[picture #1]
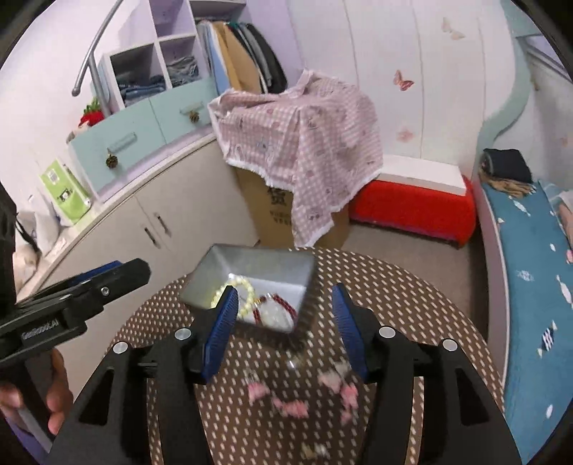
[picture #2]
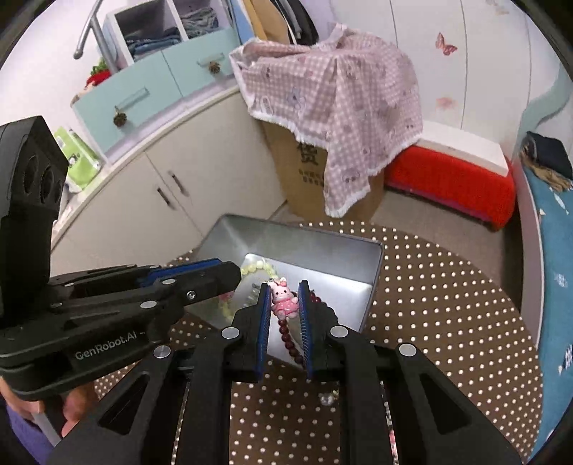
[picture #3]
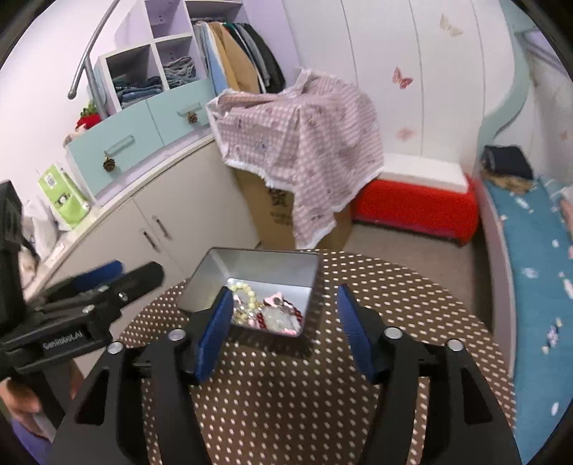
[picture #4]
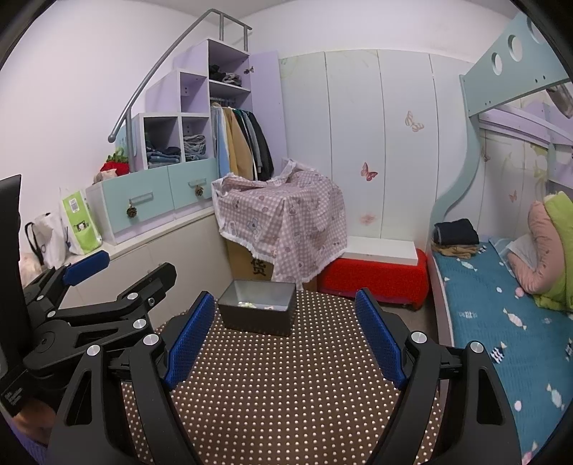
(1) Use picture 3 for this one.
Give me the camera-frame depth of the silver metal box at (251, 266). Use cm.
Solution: Approximately 27.7 cm.
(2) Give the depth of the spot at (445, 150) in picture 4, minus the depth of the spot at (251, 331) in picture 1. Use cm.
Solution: 92.0 cm.
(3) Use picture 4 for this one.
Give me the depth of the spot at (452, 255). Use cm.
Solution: Approximately 108.1 cm.
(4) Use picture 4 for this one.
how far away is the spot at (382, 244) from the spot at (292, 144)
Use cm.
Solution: Approximately 102.0 cm.
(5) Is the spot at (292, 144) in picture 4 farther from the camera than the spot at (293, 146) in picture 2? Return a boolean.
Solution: True
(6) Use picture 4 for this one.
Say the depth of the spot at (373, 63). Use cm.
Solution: Approximately 110.8 cm.
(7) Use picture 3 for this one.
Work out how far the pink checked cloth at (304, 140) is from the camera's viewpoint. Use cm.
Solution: Approximately 68.6 cm.
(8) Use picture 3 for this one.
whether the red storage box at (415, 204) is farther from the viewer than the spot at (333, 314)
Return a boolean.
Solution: True
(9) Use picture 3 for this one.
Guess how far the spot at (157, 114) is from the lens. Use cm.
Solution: Approximately 71.7 cm.
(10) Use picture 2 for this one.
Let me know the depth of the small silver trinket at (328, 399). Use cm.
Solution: Approximately 13.6 cm.
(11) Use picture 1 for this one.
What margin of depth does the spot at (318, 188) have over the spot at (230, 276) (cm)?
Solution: Approximately 45.9 cm.
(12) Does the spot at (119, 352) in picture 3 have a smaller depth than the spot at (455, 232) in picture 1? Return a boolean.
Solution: True
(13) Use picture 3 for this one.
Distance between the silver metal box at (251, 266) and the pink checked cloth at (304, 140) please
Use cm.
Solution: Approximately 56.0 cm.
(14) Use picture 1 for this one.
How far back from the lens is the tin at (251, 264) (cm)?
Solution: Approximately 29.3 cm.
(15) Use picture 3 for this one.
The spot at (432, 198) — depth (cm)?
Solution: Approximately 94.7 cm.
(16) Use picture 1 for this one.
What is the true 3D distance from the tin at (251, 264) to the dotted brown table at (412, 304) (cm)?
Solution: Approximately 21.5 cm.
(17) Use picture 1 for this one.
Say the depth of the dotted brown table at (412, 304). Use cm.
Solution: Approximately 22.8 cm.
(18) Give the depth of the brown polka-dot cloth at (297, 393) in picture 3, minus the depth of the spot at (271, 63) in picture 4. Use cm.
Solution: -116.7 cm.
